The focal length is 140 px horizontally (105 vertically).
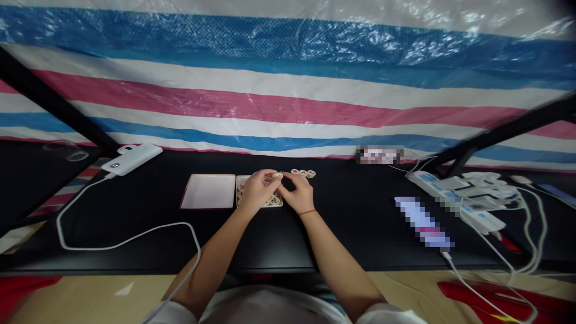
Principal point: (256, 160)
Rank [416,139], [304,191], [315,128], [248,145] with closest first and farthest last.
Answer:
[304,191]
[315,128]
[248,145]
[416,139]

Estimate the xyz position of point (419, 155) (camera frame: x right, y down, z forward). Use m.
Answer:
(0.601, -0.026, 0.524)

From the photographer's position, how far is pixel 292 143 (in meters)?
0.419

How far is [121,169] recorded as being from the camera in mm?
392

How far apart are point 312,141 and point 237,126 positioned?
0.746 ft

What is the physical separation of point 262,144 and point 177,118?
8.98 inches

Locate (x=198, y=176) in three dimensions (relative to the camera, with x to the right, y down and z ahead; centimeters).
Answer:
(-16.6, 5.8, 40.5)

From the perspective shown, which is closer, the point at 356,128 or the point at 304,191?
the point at 304,191

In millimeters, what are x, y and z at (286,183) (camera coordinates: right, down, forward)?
(70, 70, 343)

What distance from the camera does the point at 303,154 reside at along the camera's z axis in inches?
19.63

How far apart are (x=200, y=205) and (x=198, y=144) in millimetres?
243

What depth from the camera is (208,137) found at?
0.400 metres

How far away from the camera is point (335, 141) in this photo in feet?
1.457

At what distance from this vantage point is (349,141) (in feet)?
1.503

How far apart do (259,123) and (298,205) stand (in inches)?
10.73

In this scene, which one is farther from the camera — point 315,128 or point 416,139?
point 416,139

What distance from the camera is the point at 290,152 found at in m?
0.485

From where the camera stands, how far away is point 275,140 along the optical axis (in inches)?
15.62

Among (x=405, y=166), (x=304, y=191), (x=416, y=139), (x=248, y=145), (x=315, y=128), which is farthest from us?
(x=405, y=166)

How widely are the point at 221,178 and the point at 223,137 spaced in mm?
151

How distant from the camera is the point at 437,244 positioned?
1.123 ft

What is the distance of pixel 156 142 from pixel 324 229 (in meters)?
0.563

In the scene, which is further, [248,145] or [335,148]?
[335,148]
